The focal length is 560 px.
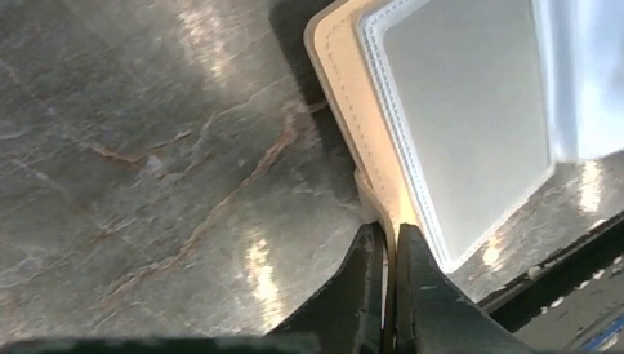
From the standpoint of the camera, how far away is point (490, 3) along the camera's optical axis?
0.489 feet

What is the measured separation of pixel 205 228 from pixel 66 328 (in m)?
0.037

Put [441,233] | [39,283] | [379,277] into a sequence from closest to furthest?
1. [379,277]
2. [39,283]
3. [441,233]

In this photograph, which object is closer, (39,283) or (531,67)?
(39,283)

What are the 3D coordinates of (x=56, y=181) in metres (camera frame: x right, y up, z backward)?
(-0.051, -0.001, -0.122)

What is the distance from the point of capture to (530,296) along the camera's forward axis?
26.1cm

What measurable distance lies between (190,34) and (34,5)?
2.8cm

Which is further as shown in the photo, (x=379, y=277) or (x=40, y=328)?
(x=40, y=328)

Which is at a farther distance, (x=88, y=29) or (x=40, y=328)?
(x=40, y=328)

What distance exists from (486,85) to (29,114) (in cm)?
11.6

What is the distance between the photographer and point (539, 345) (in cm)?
27.3

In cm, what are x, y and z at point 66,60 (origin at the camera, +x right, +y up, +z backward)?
(-4.5, 2.2, -11.2)

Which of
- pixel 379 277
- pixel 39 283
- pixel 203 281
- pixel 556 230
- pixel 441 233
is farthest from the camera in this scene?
pixel 556 230

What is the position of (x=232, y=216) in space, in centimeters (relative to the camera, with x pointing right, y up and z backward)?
(-1.9, -1.0, -14.7)

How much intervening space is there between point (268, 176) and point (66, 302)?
0.053m

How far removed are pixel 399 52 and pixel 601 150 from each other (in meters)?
0.098

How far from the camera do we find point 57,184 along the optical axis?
12.2 cm

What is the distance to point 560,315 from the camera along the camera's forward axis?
27.2 cm

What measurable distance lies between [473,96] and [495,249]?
8.1cm

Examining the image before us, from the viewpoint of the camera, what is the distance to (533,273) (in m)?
0.249

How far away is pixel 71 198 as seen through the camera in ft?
0.410

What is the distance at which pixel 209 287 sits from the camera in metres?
0.153

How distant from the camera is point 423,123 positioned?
0.501 ft
